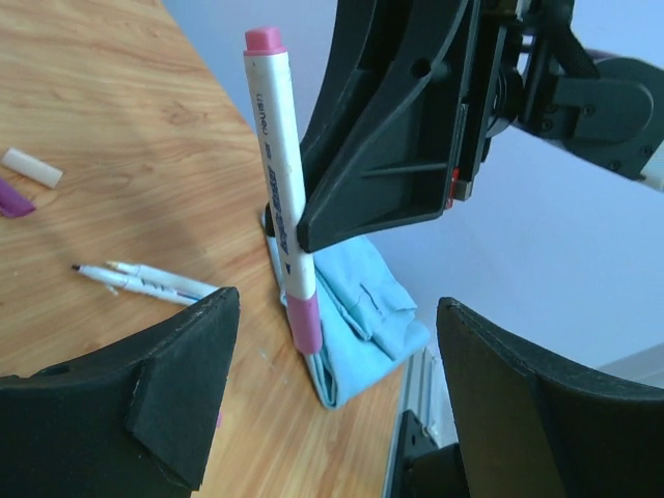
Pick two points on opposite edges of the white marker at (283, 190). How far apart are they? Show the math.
Real span: about 1.2 cm
Edges: (269, 193), (304, 188)
Span in the image = sqrt((304 - 269)^2 + (193 - 188)^2) = 35 px
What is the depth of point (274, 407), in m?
0.328
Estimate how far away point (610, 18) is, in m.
0.512
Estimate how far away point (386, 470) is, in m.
0.408
